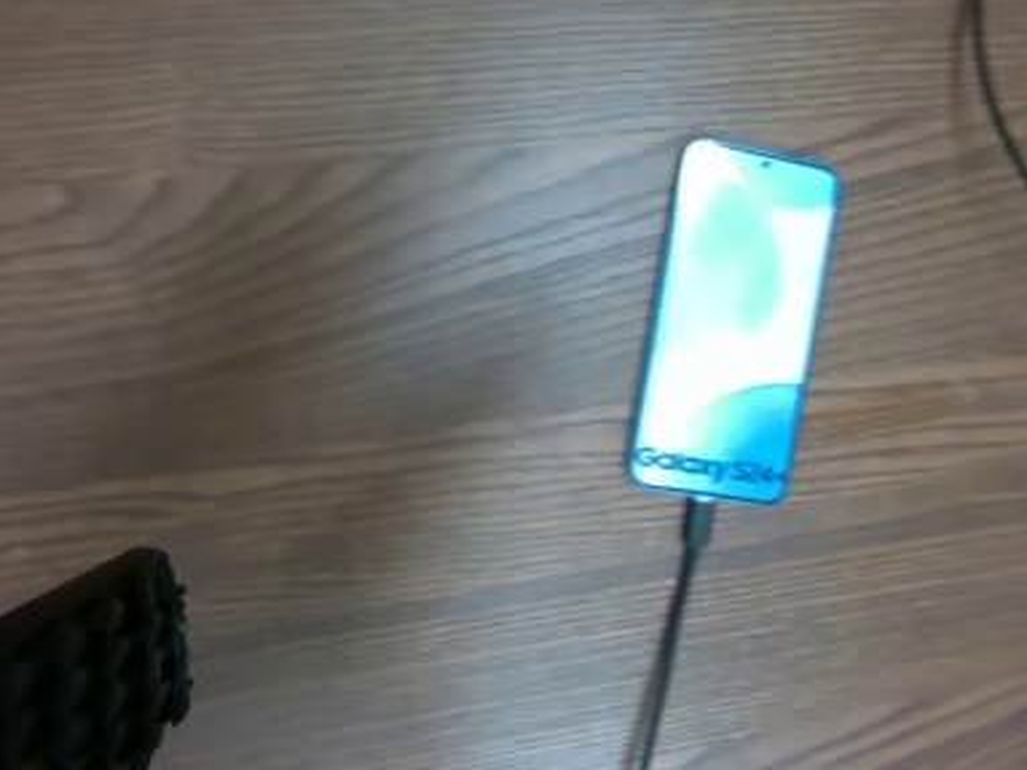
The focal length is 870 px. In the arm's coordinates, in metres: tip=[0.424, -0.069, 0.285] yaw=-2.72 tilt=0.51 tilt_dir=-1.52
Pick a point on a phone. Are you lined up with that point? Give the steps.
Phone: at (752, 194)
Where the gripper would land: (465, 372)
Offset right in the image ~ 0.126 m
Offset up in the image ~ 0.081 m
Image right, in the arm's axes = (cos(yaw), sin(yaw)) = (cos(-2.72), sin(-2.72)) = (-0.912, -0.409)
Image up, in the arm's axes = (-sin(yaw), cos(yaw)) = (0.409, -0.912)
Move = offset right * image right + offset up * image up = 0.126 * (-0.912, -0.409) + 0.081 * (0.409, -0.912) = (-0.082, -0.125) m
Target = tip + move = (0.424, -0.069) + (-0.082, -0.125) = (0.342, -0.194) m
Distance to move = sqrt((-0.082)**2 + (-0.125)**2) = 0.149 m
Lined up (within 0.02 m)? 0.149 >= 0.02, so no
